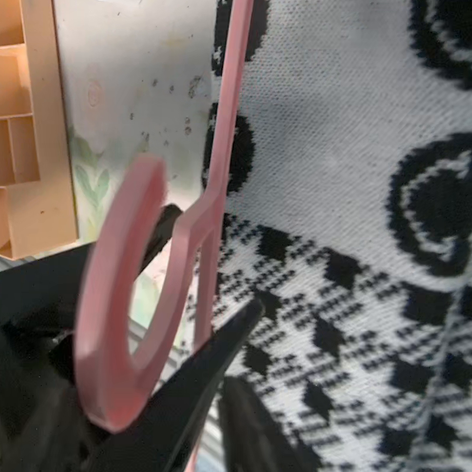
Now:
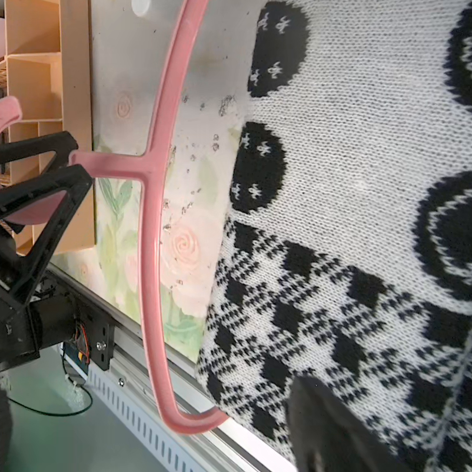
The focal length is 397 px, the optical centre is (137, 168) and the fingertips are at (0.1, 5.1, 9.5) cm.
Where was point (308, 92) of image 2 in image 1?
[272, 66]
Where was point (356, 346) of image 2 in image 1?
[335, 330]
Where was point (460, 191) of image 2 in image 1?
[432, 162]
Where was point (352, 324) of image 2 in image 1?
[330, 307]
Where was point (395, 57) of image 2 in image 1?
[358, 23]
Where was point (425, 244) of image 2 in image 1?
[399, 221]
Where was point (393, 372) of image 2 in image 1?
[374, 355]
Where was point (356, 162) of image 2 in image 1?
[325, 138]
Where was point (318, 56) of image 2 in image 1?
[280, 27]
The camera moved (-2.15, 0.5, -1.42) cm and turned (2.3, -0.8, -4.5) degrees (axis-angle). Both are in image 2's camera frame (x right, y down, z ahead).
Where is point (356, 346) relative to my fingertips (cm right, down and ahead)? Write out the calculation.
Same point in image 1: (335, 330)
Lens distortion: small
With the camera's turn undone = (335, 330) rotated by (-2.3, 0.8, 4.5) degrees = (331, 366)
Parallax in x = 331 − 356 = -25 px
Pixels from centre = 331 − 137 = 194 px
Depth = (focal length × move right − pixels from centre × move ahead) ÷ parallax = (397 × (-2.15) − 194 × (-1.42)) ÷ (-25) = (-853.55 − (-275.48)) ÷ (-25) = -578.07 ÷ (-25) = 23.1 cm
Right of the camera ≈ 12.6 cm
Down from the camera ≈ 9.6 cm
Offset = (right, down, depth) − fingertips = (12.6, 9.6, 23.1) − (0.1, 5.1, 9.5) = (12.5, 4.5, 13.6) cm
Between the fingers? no
